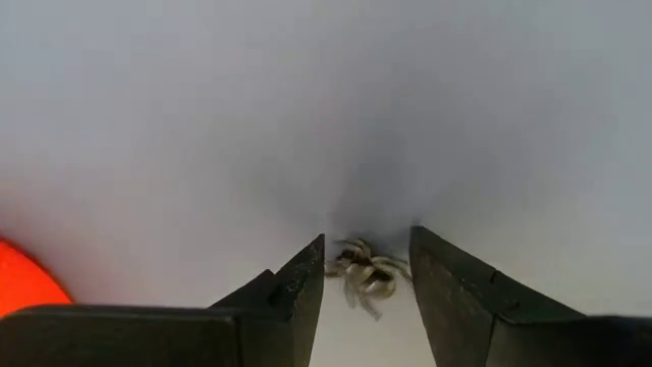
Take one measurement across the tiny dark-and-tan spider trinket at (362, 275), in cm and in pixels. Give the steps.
Real size ≈ 2.5 cm
Edge pixels: (332, 261), (394, 291)
Apparent size = √((394 - 332)² + (291 - 261)²) = 69 px
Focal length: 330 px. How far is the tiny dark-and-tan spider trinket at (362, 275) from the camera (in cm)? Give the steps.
Depth = focal length · real size / apparent size = 330 · 2.5 / 69 = 12.0 cm
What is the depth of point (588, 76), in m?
0.089
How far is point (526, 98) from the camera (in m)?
0.092
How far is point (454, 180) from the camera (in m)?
0.102
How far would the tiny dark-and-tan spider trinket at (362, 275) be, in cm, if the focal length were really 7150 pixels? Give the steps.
Depth = focal length · real size / apparent size = 7150 · 2.5 / 69 = 259.1 cm
